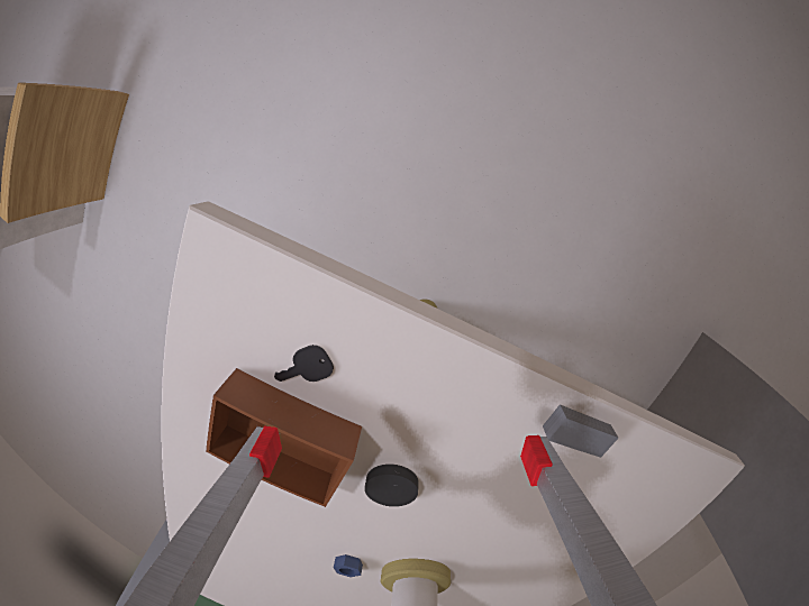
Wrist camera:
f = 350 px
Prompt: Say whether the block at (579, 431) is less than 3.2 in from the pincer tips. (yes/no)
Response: No

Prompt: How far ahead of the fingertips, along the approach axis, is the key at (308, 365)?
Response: 10.5 cm

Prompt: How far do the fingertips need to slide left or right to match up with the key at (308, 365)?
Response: Left: 7.1 cm

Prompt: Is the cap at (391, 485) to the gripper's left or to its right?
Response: Left

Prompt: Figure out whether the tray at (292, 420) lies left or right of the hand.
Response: Left

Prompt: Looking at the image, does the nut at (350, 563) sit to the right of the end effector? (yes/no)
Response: No

